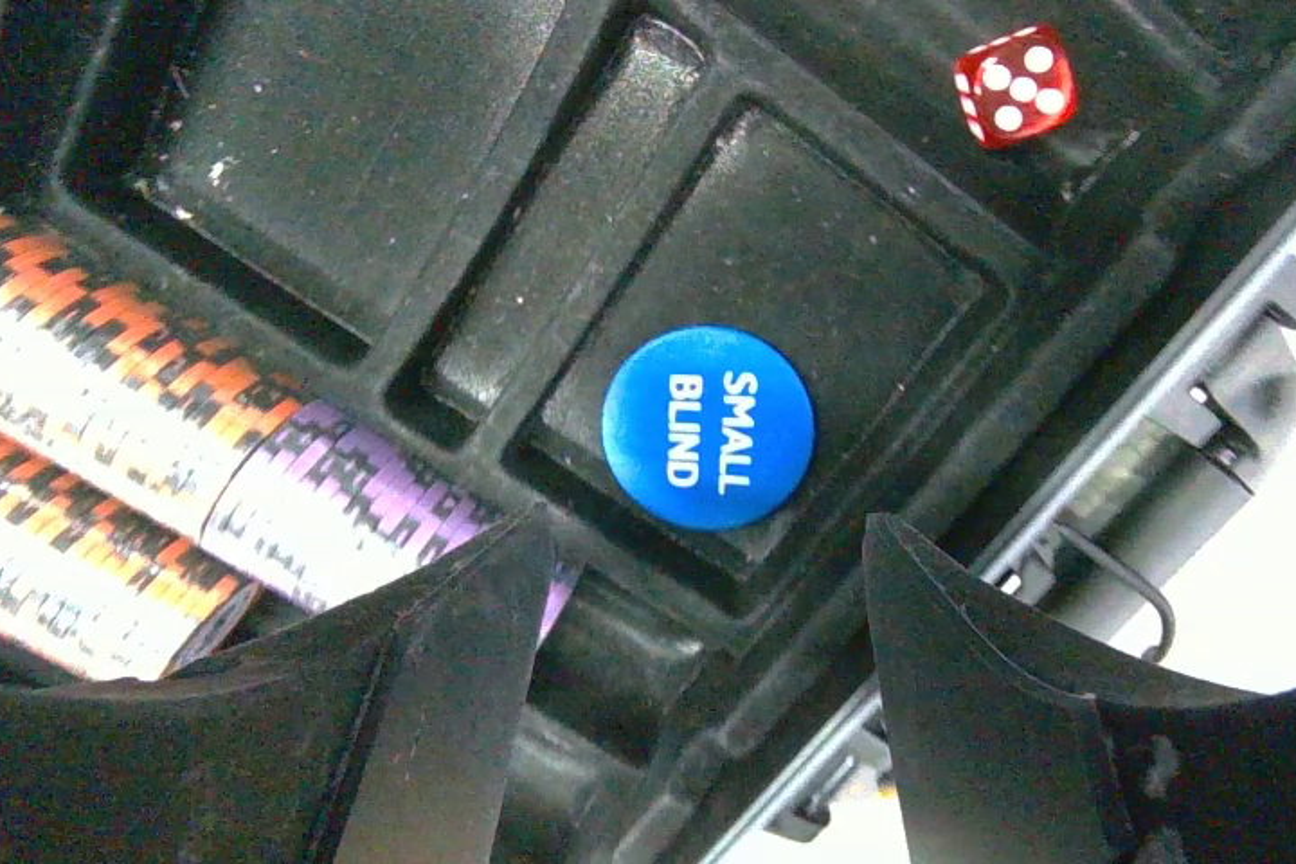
how far is it the case at x=821, y=233 to the blue SMALL BLIND disc at x=710, y=427
(Unit: metres) -> The distance is about 0.050 m.
Edge to edge, how wide is the blue SMALL BLIND disc at x=710, y=427 (metres)? -> It's about 0.050 m across.
